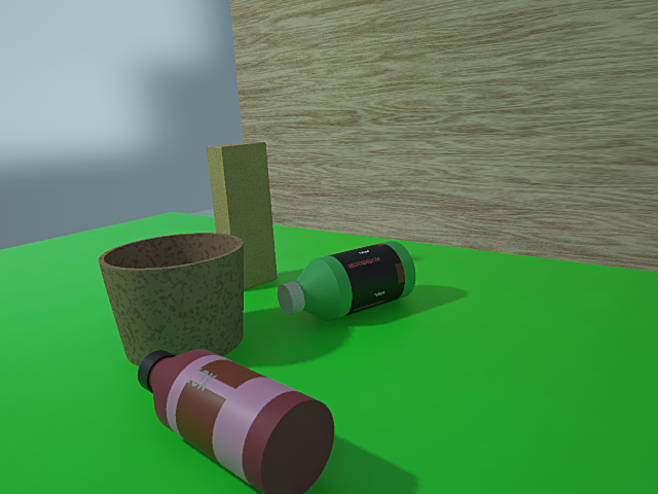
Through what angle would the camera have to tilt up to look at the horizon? 15°
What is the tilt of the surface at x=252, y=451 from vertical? 22°
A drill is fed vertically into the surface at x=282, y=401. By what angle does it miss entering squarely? 4°
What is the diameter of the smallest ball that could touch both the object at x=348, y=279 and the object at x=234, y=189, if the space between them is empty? 110 mm
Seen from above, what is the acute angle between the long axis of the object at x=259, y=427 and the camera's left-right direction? 43°
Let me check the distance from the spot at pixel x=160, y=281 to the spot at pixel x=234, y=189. 210 mm
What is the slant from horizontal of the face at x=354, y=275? 58°
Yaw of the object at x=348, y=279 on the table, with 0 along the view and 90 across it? 57°
